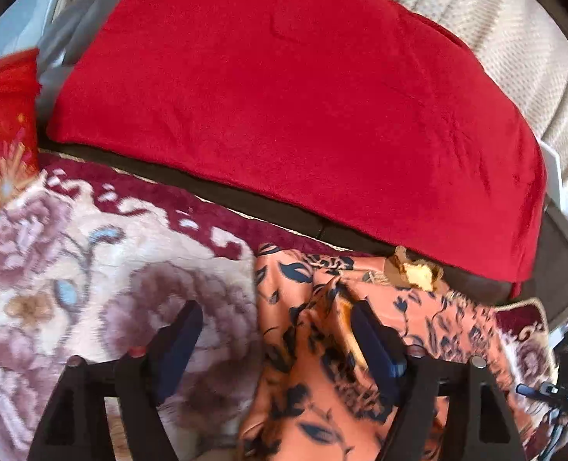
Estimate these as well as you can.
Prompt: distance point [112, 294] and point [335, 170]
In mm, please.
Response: Estimated: 284 mm.

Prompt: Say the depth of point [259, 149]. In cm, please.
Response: About 28.6 cm from the camera.

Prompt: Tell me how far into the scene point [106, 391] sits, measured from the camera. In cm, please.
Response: Roughly 5.3 cm.

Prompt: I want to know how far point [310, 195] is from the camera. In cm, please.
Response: I'd estimate 31.5 cm.

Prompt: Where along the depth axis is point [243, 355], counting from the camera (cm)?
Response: Somewhere near 17.3 cm.

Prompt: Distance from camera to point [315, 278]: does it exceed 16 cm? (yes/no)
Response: Yes

